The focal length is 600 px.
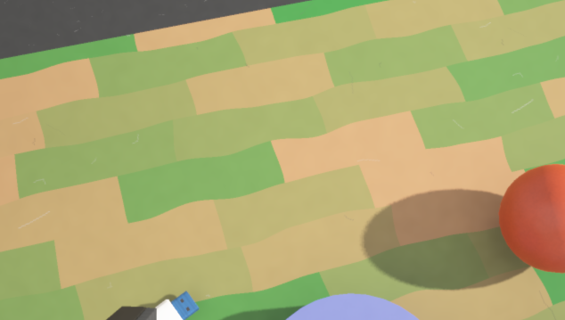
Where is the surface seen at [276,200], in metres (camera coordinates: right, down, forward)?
(-0.002, 0.016, 0.237)

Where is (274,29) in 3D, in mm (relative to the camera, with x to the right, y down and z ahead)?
(-4, -58, 266)

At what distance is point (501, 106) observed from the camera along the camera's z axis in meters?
0.259

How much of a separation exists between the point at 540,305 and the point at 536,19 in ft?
0.432

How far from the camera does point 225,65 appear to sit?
25.8 cm

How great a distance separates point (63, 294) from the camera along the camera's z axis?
22.0 cm

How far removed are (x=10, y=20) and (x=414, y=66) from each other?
1.195 meters

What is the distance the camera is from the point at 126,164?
23.9 cm

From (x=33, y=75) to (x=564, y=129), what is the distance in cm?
22.6

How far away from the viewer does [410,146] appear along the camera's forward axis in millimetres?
249

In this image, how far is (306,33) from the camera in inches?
10.50

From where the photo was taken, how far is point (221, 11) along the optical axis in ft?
4.240

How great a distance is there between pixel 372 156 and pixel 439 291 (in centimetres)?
6.0

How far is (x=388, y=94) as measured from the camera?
25.8 cm
